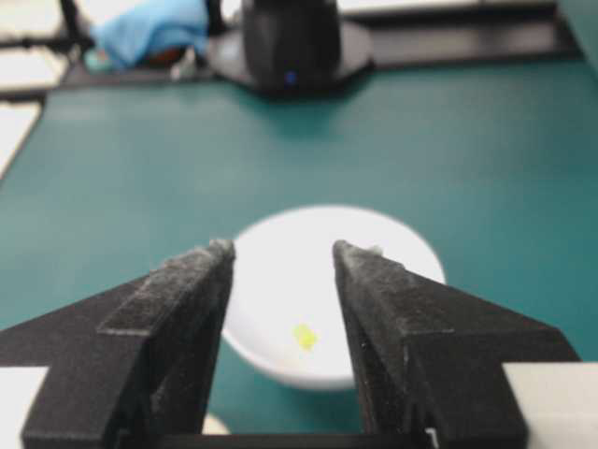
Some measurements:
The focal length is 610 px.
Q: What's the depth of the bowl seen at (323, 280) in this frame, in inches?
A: 18.2 in
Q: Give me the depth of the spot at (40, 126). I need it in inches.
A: 28.1 in
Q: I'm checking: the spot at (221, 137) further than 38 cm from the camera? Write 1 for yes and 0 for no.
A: 1
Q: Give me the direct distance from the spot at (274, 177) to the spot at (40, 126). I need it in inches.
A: 12.1 in
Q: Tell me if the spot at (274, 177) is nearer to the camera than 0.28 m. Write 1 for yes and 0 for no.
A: 0
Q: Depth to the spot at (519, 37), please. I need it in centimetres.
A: 80.6 cm
